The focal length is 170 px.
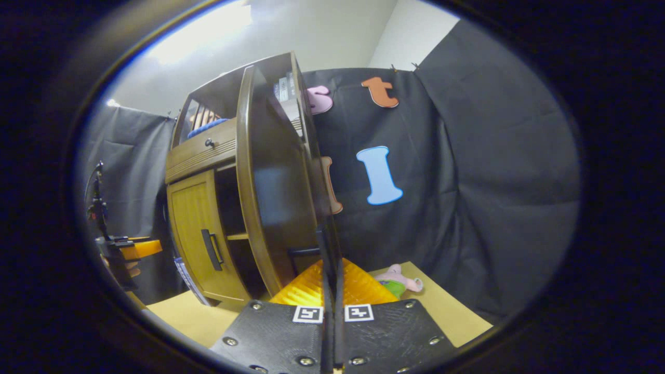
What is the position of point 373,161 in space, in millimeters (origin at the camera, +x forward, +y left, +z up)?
(758, -191, 156)

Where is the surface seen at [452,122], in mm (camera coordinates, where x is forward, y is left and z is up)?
(651, -640, 418)

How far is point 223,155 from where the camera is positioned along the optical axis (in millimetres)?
374

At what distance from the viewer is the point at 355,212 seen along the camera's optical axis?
0.74 metres

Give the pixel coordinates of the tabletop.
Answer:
[457, 317]

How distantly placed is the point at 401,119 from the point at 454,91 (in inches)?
16.08

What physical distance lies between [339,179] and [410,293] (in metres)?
0.61

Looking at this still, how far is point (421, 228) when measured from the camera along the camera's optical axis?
0.72 meters

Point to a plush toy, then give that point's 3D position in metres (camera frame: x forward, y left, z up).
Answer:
(400, 280), at (0.420, -0.209, -0.317)

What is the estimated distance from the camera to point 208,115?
25.36 inches

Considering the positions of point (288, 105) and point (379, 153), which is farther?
point (379, 153)

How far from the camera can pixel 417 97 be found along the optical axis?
0.77 m

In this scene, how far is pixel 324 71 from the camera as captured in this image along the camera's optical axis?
83.1 centimetres

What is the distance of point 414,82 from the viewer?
0.80 metres

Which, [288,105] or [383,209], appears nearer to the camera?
[288,105]

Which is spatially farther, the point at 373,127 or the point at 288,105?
the point at 373,127

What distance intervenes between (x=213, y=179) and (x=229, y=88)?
2.079 ft

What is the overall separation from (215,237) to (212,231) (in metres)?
0.02

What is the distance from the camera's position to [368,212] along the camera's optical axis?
0.74 meters
